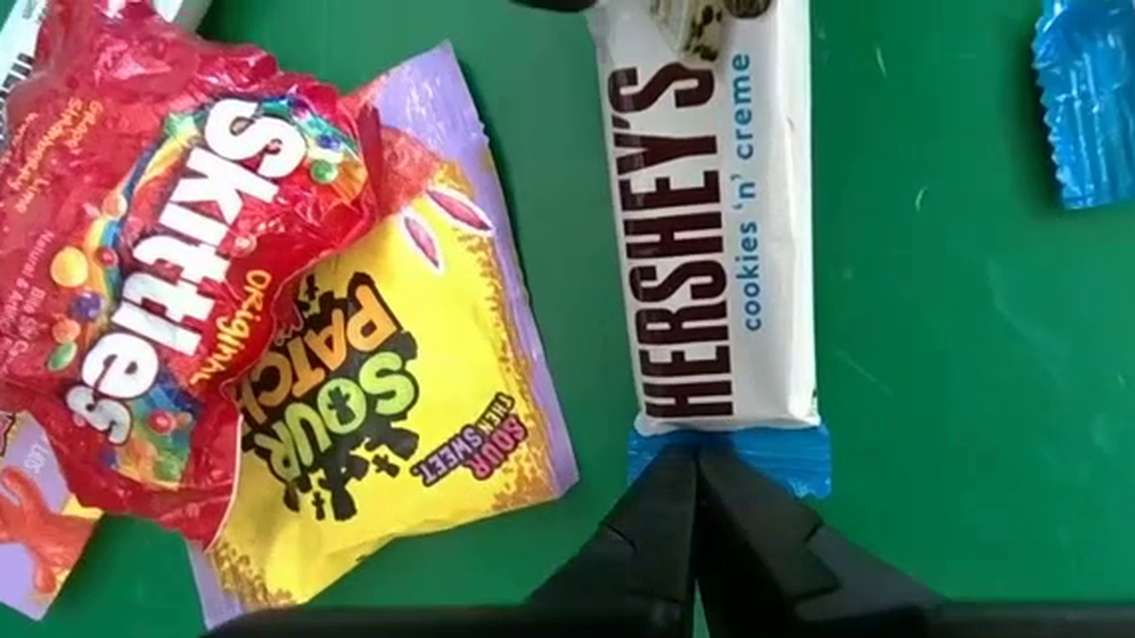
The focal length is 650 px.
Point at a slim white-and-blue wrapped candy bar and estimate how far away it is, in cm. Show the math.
Pixel: (708, 221)
Endpoints: (620, 252), (812, 243)
Size in the image = √((812 - 620)² + (252 - 243)²) = 192 px
Real size ≈ 2.8 cm
Distance from the camera = focal length · real size / size in the image = 650 · 2.8 / 192 = 9.5 cm
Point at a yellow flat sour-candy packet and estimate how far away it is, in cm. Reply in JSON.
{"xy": [396, 430], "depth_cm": 10.4}
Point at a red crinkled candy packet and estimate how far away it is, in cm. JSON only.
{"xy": [169, 299], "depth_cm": 9.3}
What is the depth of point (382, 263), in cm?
10.5
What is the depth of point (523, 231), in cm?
11.4
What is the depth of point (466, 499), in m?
0.104
